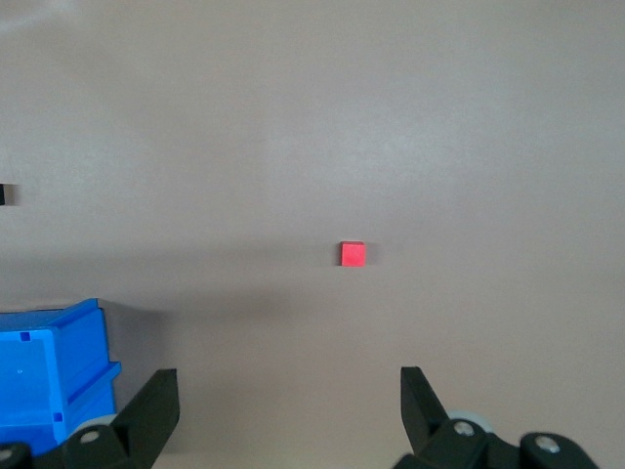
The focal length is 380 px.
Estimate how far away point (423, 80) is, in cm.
59.3
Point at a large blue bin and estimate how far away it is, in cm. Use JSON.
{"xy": [59, 342], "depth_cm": 50.7}
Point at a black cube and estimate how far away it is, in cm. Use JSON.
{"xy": [0, 194], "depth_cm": 62.2}
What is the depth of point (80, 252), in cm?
63.5
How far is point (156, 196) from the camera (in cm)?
62.2
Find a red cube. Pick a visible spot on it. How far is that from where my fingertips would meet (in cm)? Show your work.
Where the fingertips would meet: at (289, 373), depth ≈ 16.4 cm
Red cube: at (353, 254), depth ≈ 59.6 cm
Forward = object depth - fingertip depth = 59.6 - 16.4 = 43.2 cm
Right of the fingertips ≈ 7.1 cm
Down from the fingertips ≈ -3.1 cm
Total distance = √(forward² + right² + down²) = √(43.2² + 7.1² + (-3.1)²) = 43.9 cm
